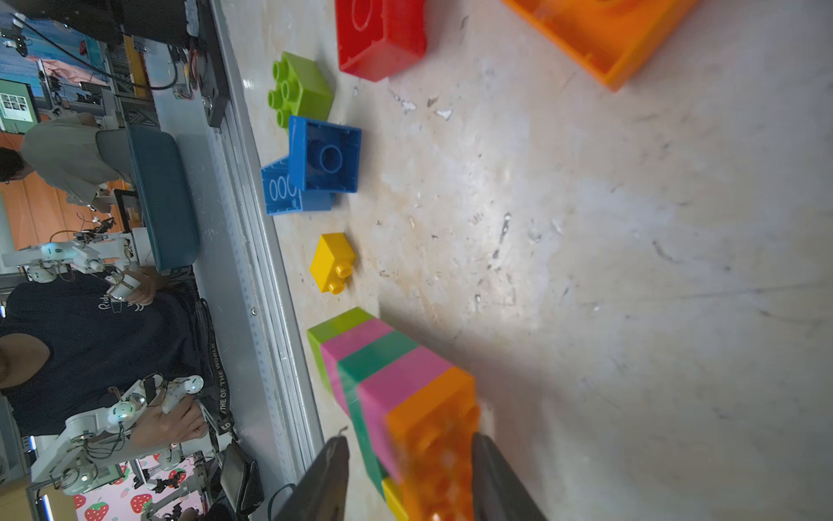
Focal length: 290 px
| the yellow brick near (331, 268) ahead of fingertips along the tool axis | 10 centimeters. |
